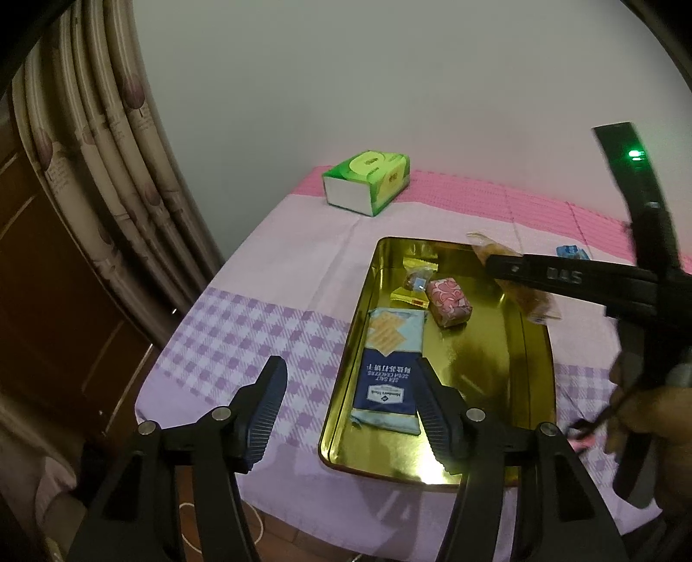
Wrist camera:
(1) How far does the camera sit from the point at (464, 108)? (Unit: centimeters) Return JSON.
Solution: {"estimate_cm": 36.3}
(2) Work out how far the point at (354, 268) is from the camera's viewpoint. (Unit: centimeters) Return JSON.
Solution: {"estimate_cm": 32.8}
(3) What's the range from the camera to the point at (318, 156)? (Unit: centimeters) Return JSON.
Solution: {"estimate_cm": 55.3}
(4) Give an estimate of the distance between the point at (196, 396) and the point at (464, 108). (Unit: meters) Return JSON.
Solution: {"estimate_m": 0.598}
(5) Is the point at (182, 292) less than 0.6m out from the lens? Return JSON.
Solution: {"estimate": false}
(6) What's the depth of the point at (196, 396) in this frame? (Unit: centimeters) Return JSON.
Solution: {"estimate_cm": 23.3}
